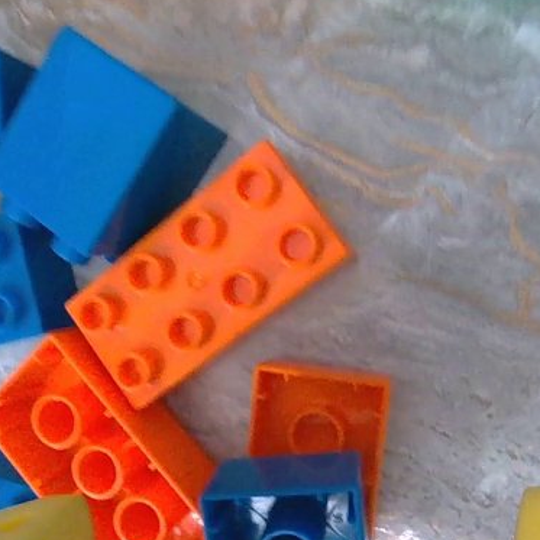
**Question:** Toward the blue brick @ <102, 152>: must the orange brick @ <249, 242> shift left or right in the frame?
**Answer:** left

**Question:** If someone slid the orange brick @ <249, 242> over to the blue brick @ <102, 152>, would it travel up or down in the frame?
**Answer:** up

